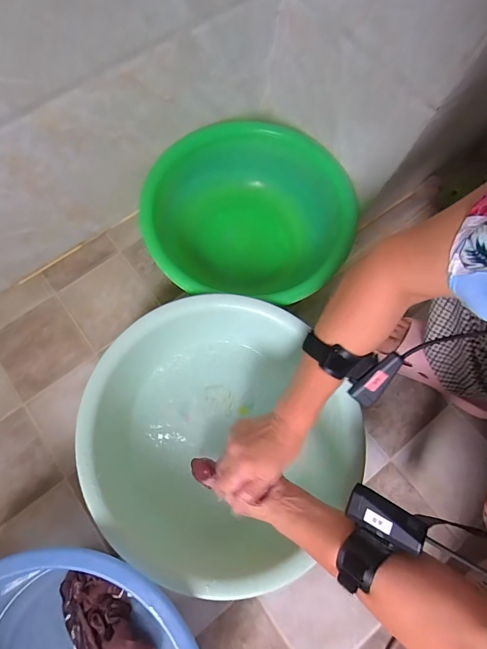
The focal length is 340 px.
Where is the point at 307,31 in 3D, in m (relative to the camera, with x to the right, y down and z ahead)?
(0.089, -0.429, 0.514)

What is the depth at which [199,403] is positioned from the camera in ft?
1.91

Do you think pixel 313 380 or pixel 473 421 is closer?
pixel 313 380

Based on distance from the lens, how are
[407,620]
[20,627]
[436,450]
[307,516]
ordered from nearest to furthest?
[407,620], [307,516], [20,627], [436,450]

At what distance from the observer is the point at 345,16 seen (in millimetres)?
457

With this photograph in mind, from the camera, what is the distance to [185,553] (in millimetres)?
447

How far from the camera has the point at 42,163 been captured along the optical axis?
46.5 centimetres

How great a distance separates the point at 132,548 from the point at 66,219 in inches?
20.88

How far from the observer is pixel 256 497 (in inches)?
16.44

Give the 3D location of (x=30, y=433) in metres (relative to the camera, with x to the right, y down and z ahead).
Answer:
(-0.366, 0.186, 0.550)

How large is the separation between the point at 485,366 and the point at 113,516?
0.55 meters

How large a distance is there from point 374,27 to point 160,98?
1.002 feet

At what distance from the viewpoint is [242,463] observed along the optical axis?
405 mm

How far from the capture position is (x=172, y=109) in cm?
55.9

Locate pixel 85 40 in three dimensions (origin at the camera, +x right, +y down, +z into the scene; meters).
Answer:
(-0.190, -0.338, 0.387)

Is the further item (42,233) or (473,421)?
(473,421)

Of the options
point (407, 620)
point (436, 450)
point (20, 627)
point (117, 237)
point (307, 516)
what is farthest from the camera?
point (117, 237)

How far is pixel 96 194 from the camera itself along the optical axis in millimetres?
597

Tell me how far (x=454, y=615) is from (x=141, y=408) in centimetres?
43.0

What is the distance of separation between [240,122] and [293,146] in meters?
0.11

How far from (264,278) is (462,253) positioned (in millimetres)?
427

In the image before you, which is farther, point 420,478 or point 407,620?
point 420,478

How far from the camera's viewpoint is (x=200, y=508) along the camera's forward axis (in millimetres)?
522
